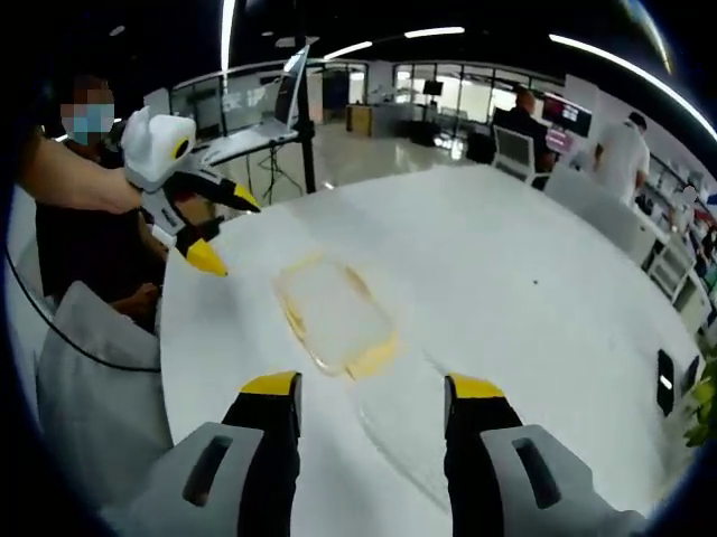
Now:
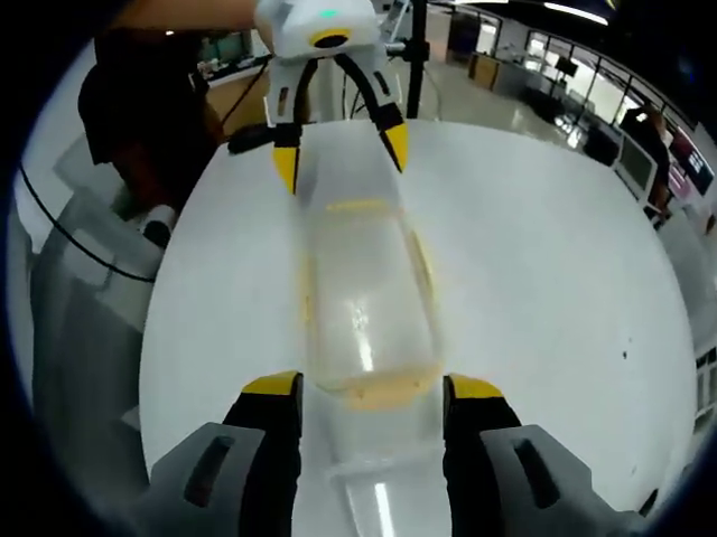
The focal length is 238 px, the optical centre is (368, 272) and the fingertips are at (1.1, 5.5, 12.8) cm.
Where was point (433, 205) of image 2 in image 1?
[352, 247]
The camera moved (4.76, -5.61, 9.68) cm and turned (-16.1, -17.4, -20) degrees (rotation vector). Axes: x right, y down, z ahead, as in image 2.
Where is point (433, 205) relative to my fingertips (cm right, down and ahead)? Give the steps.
Same point in image 1: (352, 247)
Lens distortion: too large to triangulate
Estimated depth ≈ 26.1 cm
Right of the camera ≈ 7.4 cm
Down from the camera ≈ -7.8 cm
Offset = (right, down, depth) - fingertips = (7.4, -7.8, 26.1) - (1.1, 5.5, 12.8) = (6.3, -13.3, 13.3) cm
Is that point where the fingertips would close? no
